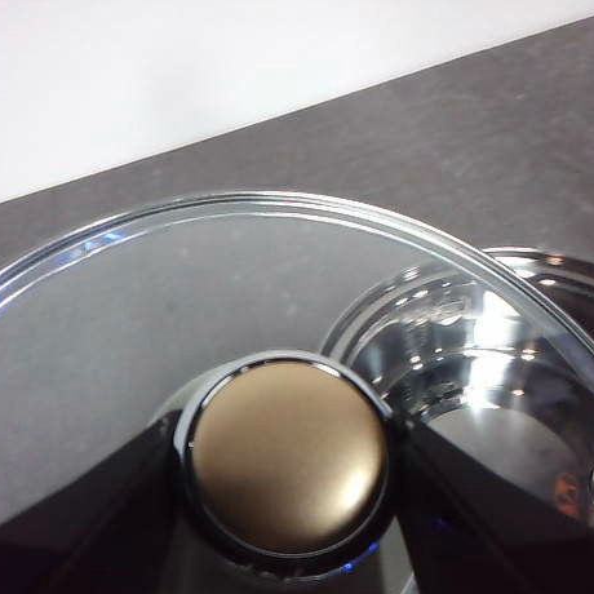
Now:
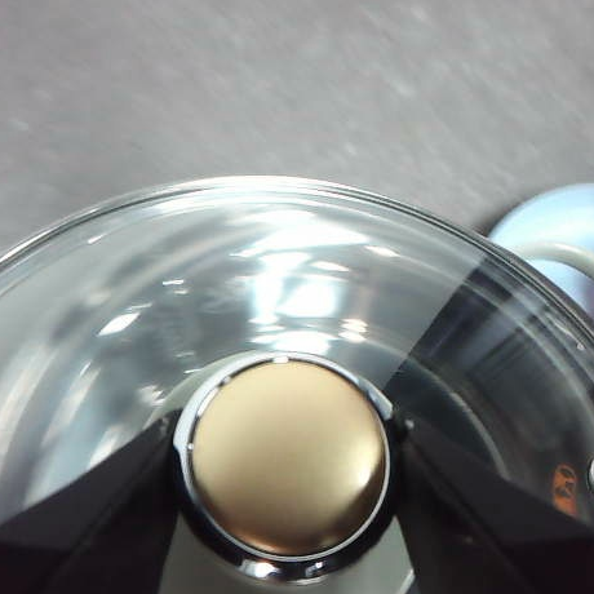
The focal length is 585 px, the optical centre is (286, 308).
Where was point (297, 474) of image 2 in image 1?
moved
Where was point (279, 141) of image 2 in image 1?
[487, 240]
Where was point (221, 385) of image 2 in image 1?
moved
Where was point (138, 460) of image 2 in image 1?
on the gripper
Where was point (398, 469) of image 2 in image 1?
on the gripper
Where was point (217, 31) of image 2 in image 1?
[446, 171]
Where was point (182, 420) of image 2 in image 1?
on the gripper
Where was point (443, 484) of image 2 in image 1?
on the gripper
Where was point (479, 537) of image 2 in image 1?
on the gripper
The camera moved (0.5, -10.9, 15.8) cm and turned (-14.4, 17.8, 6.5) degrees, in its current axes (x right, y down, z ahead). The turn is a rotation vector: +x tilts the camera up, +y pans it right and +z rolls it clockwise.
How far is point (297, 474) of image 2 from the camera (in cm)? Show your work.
In image 1: it moved, so can't triangulate
Estimated depth ≈ 10.1 cm
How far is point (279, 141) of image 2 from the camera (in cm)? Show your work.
In image 1: (487, 240)
Lens distortion: small
Without the rotation = (487, 240) rotated by (14.4, -17.8, -6.5) degrees = (287, 78)
Parallax in y = 78 - 141 = -63 px
Pixels from centre = 78 - 308 = -230 px
Depth = (focal length · move down - pixels from centre · move ahead) / parallax = (585 · (-10.9) - (-230) · 15.8) / (-63) = (-6376.5 - (-3634)) / (-63) = -2742.5 / (-63) = 43.5 cm
